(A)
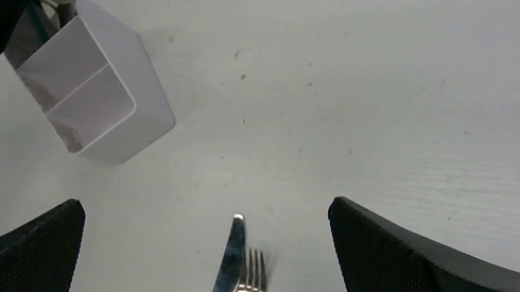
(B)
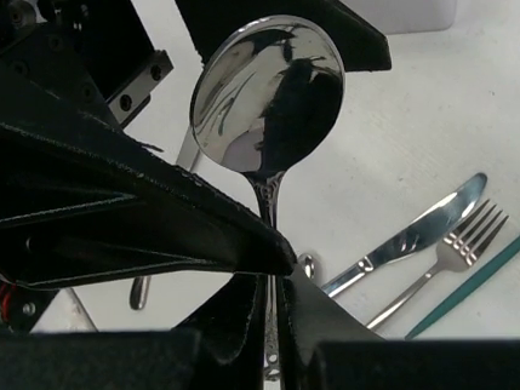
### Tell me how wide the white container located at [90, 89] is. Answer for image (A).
136 millimeters

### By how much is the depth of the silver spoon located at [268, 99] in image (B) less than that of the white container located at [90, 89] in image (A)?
286 millimeters

